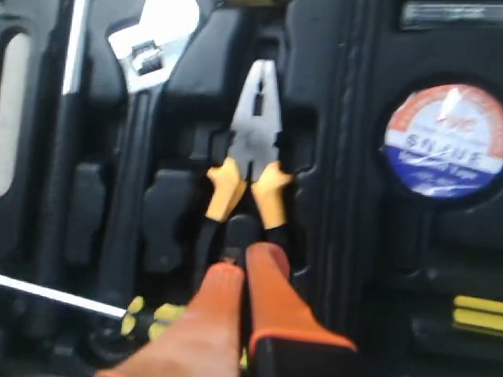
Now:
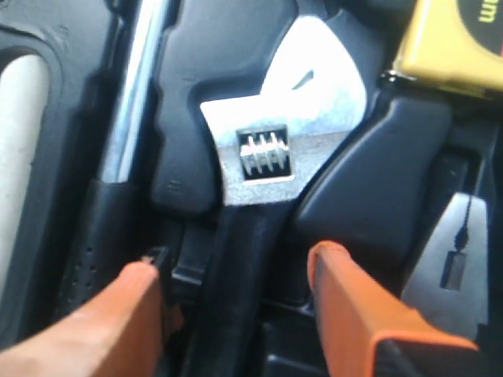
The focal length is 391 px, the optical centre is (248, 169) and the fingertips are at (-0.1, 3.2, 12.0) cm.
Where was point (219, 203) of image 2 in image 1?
[125, 93]
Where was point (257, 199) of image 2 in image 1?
[145, 86]
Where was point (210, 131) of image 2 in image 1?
[114, 53]
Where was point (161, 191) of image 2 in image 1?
[95, 94]
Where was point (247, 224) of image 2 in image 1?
[142, 102]
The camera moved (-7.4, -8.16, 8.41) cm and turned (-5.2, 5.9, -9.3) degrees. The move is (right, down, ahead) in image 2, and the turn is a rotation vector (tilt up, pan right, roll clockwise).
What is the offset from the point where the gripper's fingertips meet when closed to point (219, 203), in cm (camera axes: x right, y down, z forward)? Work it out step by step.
In image 1: (125, 93)
Lens distortion: small
Without the rotation = (125, 93) rotated by (5.2, -5.9, 9.3) degrees = (94, 28)
Parallax in y = 28 - 203 = -175 px
Pixels from centre = 28 - 169 = -141 px
Depth = (focal length · move down - pixels from centre · move ahead) / parallax = (391 · (-8.16) - (-141) · 8.41) / (-175) = (-3190.56 - (-1185.81)) / (-175) = -2004.75 / (-175) = 11.5 cm
Right of the camera = (x - centre x) · depth / focal length = (219 - 248) · 11.5 / 391 = -0.9 cm
Down from the camera = (y - centre y) · depth / focal length = (203 - 169) · 11.5 / 391 = 1.0 cm
From the fingertips = (right, down, depth) - fingertips = (-0.9, 1.0, 11.5) - (-0.1, 3.2, 12.0) = (-0.8, -2.2, -0.5) cm
If I closed now, would that point be between the fingertips? no
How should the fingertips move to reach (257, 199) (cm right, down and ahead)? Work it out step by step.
In image 1: (145, 86)
Lens distortion: small
Without the rotation = (145, 86) rotated by (5.2, -5.9, 9.3) degrees = (116, 25)
Parallax in y = 25 - 199 = -174 px
Pixels from centre = 25 - 169 = -144 px
Depth = (focal length · move down - pixels from centre · move ahead) / parallax = (391 · (-8.16) - (-144) · 8.41) / (-174) = (-3190.56 - (-1211.04)) / (-174) = -1979.52 / (-174) = 11.4 cm
Right of the camera = (x - centre x) · depth / focal length = (257 - 248) · 11.4 / 391 = 0.3 cm
Down from the camera = (y - centre y) · depth / focal length = (199 - 169) · 11.4 / 391 = 0.9 cm
From the fingertips = (right, down, depth) - fingertips = (0.3, 0.9, 11.4) - (-0.1, 3.2, 12.0) = (0.4, -2.3, -0.6) cm
If I closed now, would that point be between the fingertips? no
